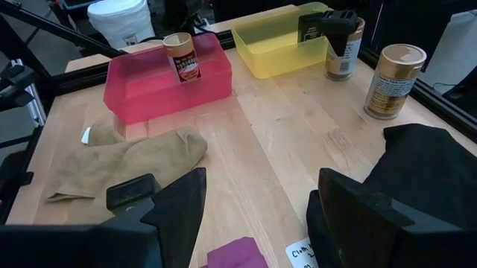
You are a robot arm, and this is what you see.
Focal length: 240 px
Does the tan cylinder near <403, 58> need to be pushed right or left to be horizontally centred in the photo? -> left
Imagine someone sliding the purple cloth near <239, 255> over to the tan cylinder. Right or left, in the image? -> right
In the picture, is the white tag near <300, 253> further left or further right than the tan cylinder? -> left
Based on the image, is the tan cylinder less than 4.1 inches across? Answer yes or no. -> yes
